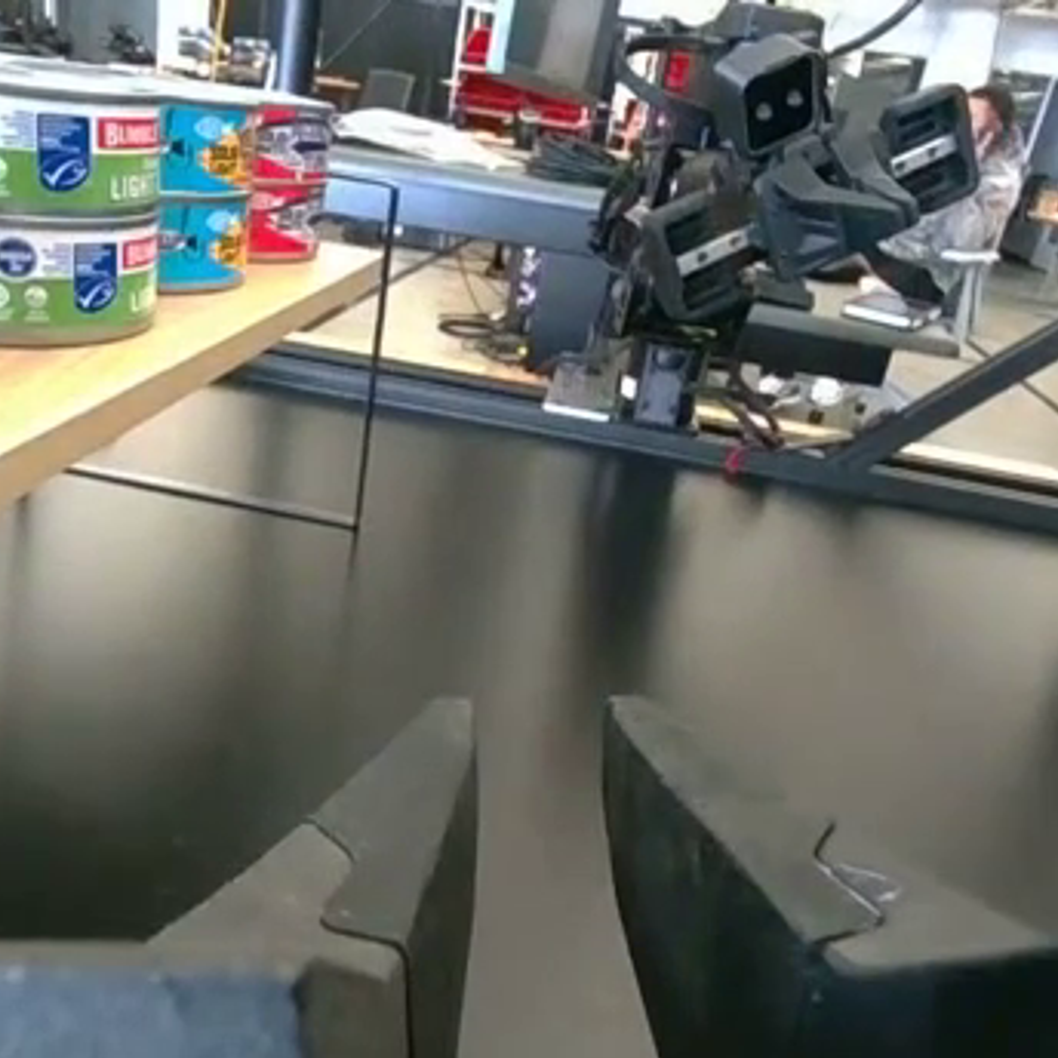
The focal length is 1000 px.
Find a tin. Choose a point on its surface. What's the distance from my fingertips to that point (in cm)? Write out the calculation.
Where the fingertips would meet: at (543, 738), depth ≈ 11.0 cm
Tin: at (56, 275), depth ≈ 26.1 cm
Ahead = object depth − fingertip depth = 26.1 − 11.0 = 15.1 cm
Right of the fingertips ≈ -11.4 cm
Down from the fingertips ≈ -9.5 cm
Distance = √(ahead² + right² + down²) = √(15.1² + (-11.4)² + (-9.5)²) = 21.2 cm
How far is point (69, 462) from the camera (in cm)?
23.3
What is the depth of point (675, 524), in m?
0.653
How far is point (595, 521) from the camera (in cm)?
63.5
